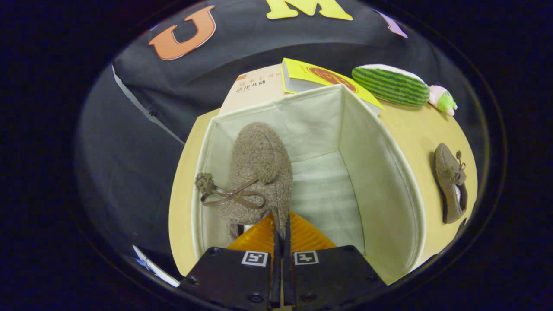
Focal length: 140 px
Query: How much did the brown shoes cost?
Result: The photo doesn't show a price, so I can't tell what the shoes cost.
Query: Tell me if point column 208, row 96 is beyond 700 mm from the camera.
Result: No
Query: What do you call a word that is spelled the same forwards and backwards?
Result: It is called a palindrome.
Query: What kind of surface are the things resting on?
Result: They are on a light, wood-coloured tabletop with a dark backdrop behind it.
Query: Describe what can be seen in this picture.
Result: A gripper with orange fingers holds a fuzzy brown shoe with a bow over a pale open bin, while a similar shoe, a green striped item and some boxes or books sit around it on a table.
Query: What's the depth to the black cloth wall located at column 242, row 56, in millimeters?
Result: 372
